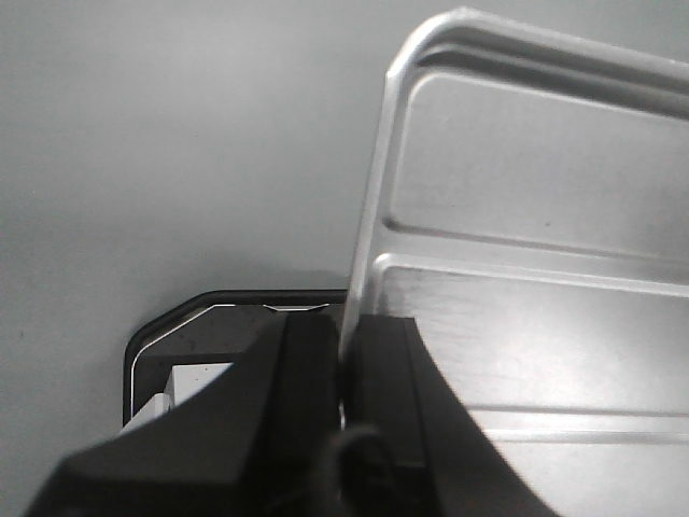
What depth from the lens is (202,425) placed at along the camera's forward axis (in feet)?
0.255

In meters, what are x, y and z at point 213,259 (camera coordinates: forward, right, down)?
(1.006, -0.224, 0.045)

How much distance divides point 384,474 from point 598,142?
12.1 centimetres

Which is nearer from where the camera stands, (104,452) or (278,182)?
(104,452)

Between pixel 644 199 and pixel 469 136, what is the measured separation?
0.065 meters

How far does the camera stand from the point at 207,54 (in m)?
0.987

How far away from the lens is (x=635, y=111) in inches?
6.28

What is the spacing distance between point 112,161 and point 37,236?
0.210 m

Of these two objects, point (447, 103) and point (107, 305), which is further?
point (107, 305)

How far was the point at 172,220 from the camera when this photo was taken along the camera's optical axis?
0.983 meters

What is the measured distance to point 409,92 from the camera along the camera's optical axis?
14.1 centimetres

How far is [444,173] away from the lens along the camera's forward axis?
14.6 cm

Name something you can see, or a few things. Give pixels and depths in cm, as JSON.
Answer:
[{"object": "silver tray", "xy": [538, 215], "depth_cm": 15.7}]

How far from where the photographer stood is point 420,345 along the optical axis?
109 millimetres

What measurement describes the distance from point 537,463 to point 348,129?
938 millimetres

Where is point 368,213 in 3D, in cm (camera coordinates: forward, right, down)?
(14.3, 1.0, -0.6)

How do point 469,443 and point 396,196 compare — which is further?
point 396,196

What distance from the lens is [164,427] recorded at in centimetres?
7.7
